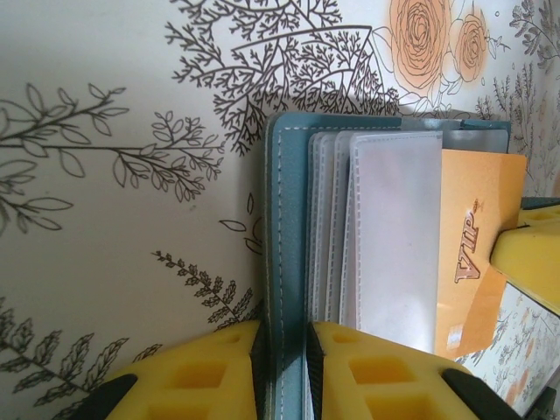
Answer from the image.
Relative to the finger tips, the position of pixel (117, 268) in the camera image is higher.
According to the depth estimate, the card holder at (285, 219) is 84 mm from the camera.
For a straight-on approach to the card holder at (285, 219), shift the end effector 1 mm to the left and 33 mm up.
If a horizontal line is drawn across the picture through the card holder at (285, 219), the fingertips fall below it.
